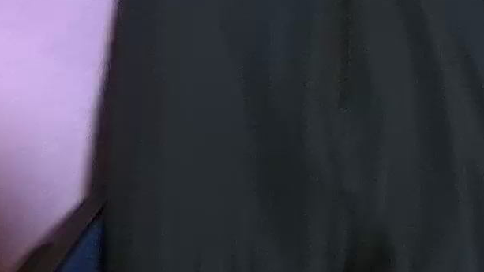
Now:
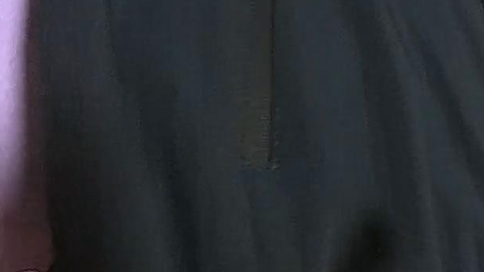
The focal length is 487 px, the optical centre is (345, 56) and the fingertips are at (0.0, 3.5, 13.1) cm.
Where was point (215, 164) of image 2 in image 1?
[300, 96]
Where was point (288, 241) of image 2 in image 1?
[353, 166]
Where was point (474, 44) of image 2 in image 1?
out of view
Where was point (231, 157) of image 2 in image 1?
[313, 90]
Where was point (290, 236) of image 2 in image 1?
[355, 163]
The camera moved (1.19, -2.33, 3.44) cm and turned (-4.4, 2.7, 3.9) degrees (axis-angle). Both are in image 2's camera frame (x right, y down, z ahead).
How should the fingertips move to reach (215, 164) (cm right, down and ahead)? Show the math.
Match in image 1: (300, 96)
Lens distortion: small
Without the rotation = (300, 96) rotated by (4.4, -2.7, -3.9) degrees = (279, 62)
Disparity in y = 62 - 164 = -102 px
Pixels from centre = 62 - 56 = 6 px
Depth = (focal length * move down - pixels from centre * move ahead) / disparity = (487 * (-2.33) - 6 * 3.44) / (-102) = (-1134.71 - 20.64) / (-102) = -1155.35 / (-102) = 11.3 cm
Right of the camera ≈ -3.2 cm
Down from the camera ≈ 2.6 cm
From the fingertips = (right, down, depth) - fingertips = (-3.2, 2.6, 11.3) - (0.0, 3.5, 13.1) = (-3.2, -0.9, -1.8) cm
Between the fingers? maybe
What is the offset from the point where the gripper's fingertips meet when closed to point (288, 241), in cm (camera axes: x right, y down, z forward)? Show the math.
Match in image 1: (353, 166)
Lens distortion: large, but it mostly cancels out here
Without the rotation = (353, 166) rotated by (4.4, -2.7, -3.9) degrees = (336, 127)
Disparity in y = 127 - 241 = -114 px
Pixels from centre = 127 - 56 = 71 px
Depth = (focal length * move down - pixels from centre * move ahead) / disparity = (487 * (-2.33) - 71 * 3.44) / (-114) = (-1134.71 - 244.24) / (-114) = -1378.95 / (-114) = 12.1 cm
Right of the camera ≈ -1.5 cm
Down from the camera ≈ 4.8 cm
From the fingertips = (right, down, depth) - fingertips = (-1.5, 4.8, 12.1) - (0.0, 3.5, 13.1) = (-1.5, 1.3, -1.0) cm
Between the fingers? maybe
